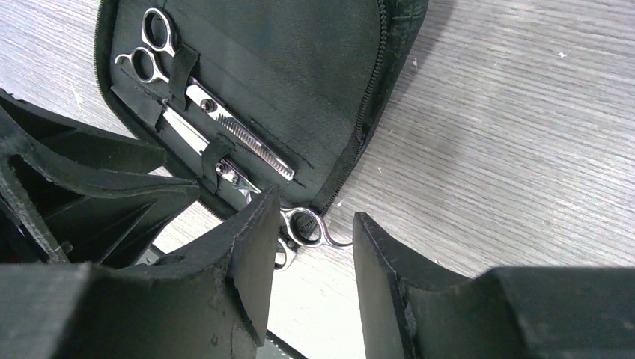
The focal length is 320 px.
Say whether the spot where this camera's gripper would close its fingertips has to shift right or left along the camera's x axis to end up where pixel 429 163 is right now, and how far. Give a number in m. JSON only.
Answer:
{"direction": "right", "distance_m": 0.058}

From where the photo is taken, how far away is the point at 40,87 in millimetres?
319

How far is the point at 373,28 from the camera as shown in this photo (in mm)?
152

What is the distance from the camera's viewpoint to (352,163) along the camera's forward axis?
0.17 metres

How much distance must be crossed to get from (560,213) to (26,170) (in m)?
0.20

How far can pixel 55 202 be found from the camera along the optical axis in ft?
0.39

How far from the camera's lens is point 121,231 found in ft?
0.51

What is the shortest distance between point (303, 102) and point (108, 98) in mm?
175

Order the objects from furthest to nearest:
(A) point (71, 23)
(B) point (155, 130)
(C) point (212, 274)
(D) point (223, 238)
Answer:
(A) point (71, 23) > (B) point (155, 130) > (D) point (223, 238) > (C) point (212, 274)

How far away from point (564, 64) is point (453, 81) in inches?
1.60

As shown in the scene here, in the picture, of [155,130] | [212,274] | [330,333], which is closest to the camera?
[212,274]

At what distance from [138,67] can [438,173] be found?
0.725 feet

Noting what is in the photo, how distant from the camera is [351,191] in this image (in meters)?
0.18

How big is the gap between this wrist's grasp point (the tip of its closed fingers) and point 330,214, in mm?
47

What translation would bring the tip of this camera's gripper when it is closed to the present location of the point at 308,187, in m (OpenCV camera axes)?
(-0.004, -0.013, 0.042)

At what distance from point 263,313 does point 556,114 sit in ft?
0.45

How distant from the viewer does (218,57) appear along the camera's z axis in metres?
0.20

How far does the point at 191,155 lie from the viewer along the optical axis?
23.0cm

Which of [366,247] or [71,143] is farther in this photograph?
[71,143]

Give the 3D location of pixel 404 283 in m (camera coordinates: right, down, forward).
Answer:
(0.017, 0.021, 0.064)

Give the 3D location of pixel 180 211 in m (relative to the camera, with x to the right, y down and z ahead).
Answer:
(-0.083, 0.018, 0.193)

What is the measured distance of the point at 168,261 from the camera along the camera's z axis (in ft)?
0.27

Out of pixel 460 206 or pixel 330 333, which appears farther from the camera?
pixel 330 333

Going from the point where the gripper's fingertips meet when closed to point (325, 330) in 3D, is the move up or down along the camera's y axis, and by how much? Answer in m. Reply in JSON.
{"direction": "down", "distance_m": 0.086}

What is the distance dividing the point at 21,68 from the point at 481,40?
1.381 feet

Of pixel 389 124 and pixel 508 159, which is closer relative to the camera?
pixel 508 159

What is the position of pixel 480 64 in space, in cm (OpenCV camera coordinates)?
(7.0, -5.0, 13.9)
